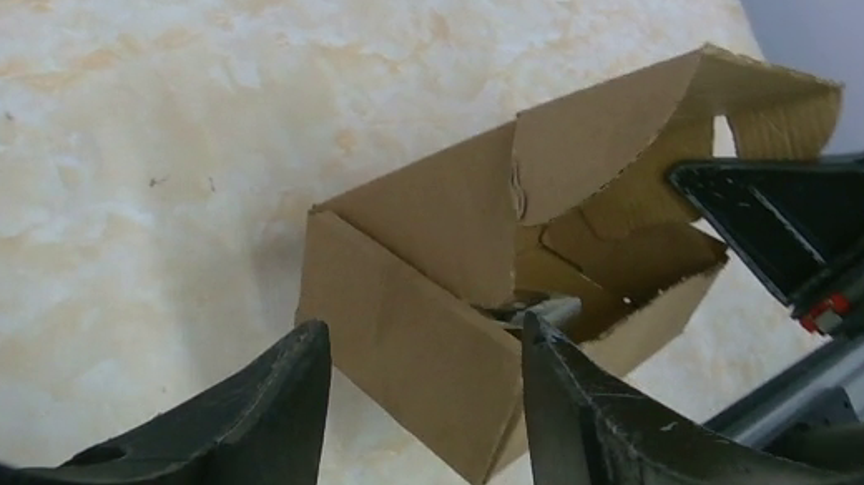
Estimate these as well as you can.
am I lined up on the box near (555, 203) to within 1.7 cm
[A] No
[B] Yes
[A]

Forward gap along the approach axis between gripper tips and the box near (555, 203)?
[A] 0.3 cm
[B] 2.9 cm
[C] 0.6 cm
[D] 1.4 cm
[B]

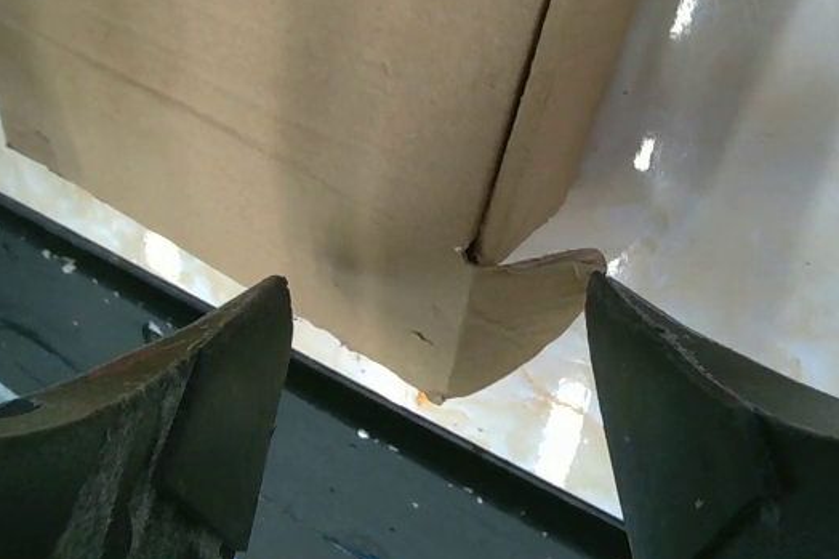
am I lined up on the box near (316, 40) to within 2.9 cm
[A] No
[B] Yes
[A]

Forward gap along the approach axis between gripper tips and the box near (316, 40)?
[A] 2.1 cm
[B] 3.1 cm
[B]

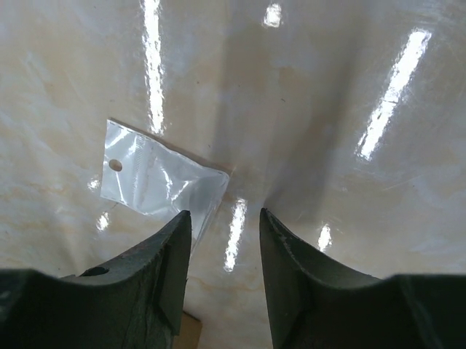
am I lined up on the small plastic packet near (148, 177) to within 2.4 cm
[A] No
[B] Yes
[A]

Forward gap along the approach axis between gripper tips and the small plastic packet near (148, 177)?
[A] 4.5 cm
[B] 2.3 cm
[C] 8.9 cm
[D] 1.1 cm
[B]

